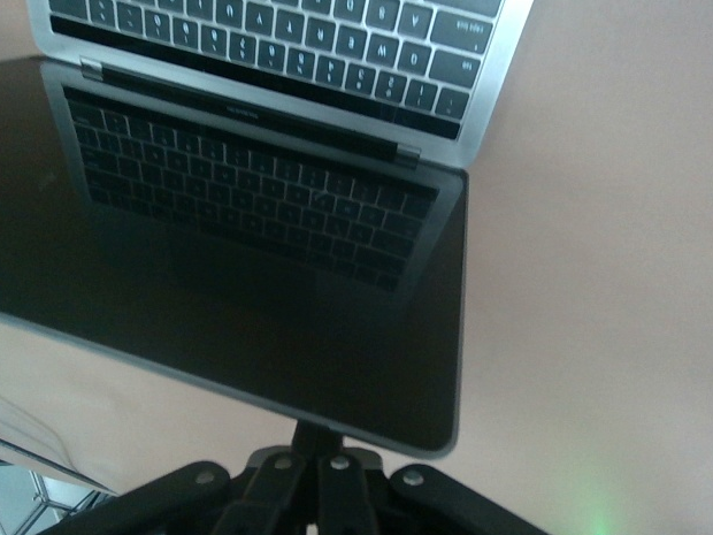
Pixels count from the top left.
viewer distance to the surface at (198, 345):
5.0 in
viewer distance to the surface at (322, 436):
5.2 in
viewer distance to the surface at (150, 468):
22.1 in
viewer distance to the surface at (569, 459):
15.8 in
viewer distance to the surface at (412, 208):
8.8 in
